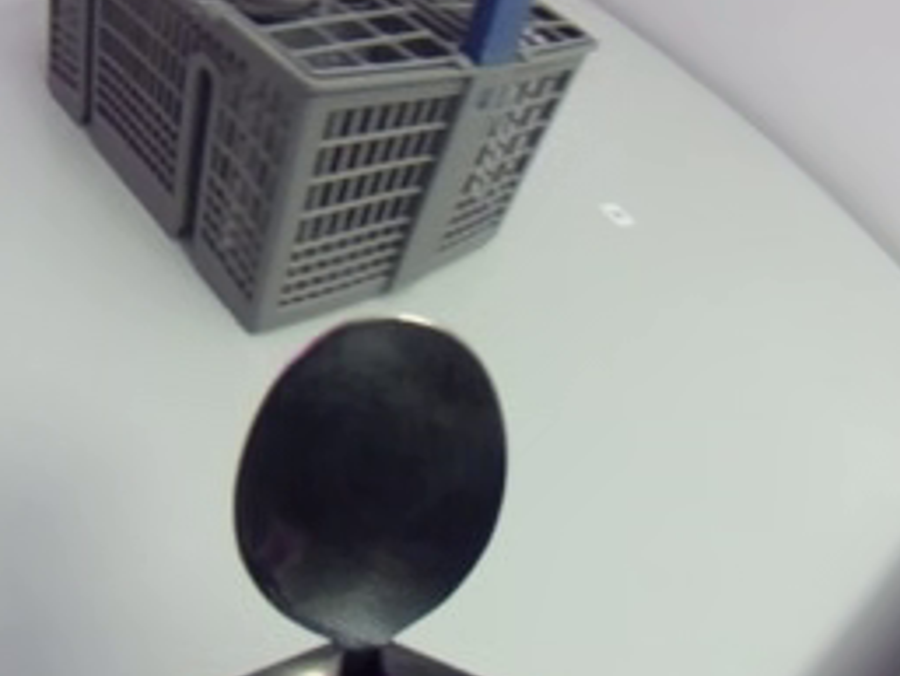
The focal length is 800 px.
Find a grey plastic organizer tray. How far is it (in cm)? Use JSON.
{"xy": [320, 145], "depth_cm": 23.6}
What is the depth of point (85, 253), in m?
0.313
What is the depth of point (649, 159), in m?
0.479
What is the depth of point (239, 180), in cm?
26.6
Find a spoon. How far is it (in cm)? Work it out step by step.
Pixel: (369, 495)
Opposite edges: (300, 622), (445, 333)
Apparent span = sqrt((445 - 300)^2 + (622 - 333)^2) = 323 px
Actual span: about 3.7 cm
Distance from the camera = focal length * actual span / apparent span = 800 * 3.7 / 323 = 9.2 cm
